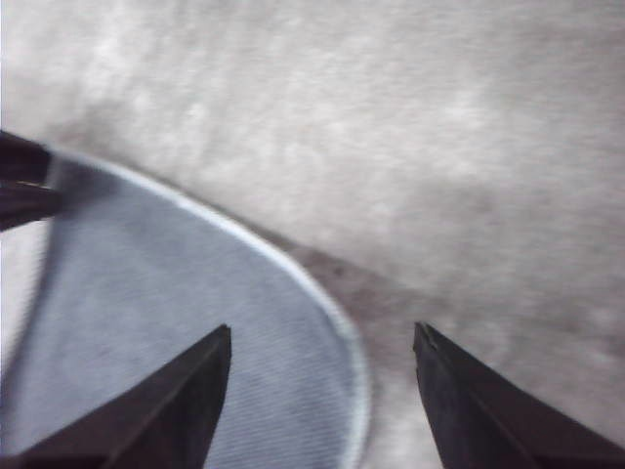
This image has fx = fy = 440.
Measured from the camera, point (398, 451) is one hundred forty-five millimetres away.
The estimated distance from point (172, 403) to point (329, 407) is eighty-eight millimetres.
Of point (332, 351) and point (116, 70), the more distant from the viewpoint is point (116, 70).
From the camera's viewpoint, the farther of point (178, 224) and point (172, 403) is point (178, 224).
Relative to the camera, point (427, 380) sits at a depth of one hundred eleven millimetres.
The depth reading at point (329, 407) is one hundred sixty millimetres.
